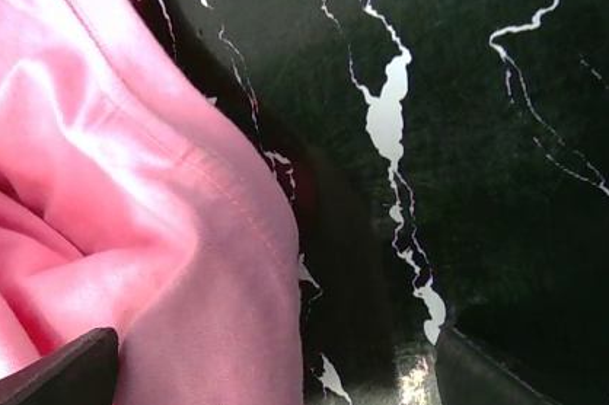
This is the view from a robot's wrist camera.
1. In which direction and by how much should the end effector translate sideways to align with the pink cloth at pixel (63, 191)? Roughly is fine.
7 cm left.
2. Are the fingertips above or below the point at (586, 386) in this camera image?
In the camera image, the fingertips are above the point at (586, 386).
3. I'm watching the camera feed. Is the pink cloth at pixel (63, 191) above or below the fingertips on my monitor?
The pink cloth at pixel (63, 191) appears above the fingertips in the photo.
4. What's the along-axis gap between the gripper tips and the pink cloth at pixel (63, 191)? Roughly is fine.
The pink cloth at pixel (63, 191): 7 cm.
